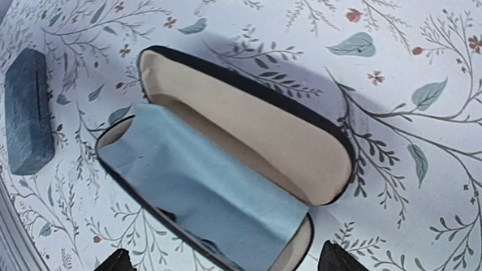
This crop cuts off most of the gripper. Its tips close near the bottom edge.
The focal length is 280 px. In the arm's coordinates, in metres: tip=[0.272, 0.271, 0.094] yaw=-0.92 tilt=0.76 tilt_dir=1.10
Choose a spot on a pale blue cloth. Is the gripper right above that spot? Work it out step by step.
Pale blue cloth: at (225, 204)
Going straight down, the gripper lands at: (270, 233)
Gap right in the image: about -0.028 m
Gap up in the image: about 0.018 m
Image right, in the arm's axes = (cos(yaw), sin(yaw)) = (cos(-0.92), sin(-0.92)) = (0.606, -0.796)
Image up, in the arm's axes = (-sin(yaw), cos(yaw)) = (0.796, 0.606)
Move = gap right * image right + gap up * image up = -0.028 * (0.606, -0.796) + 0.018 * (0.796, 0.606) = (-0.003, 0.033) m
New position = tip + move = (0.272, 0.271) + (-0.003, 0.033) = (0.269, 0.304) m
Length of the move = sqrt((-0.003)^2 + 0.033^2) = 0.033 m
Lined up (within 0.02 m)? 0.033 >= 0.02, so no
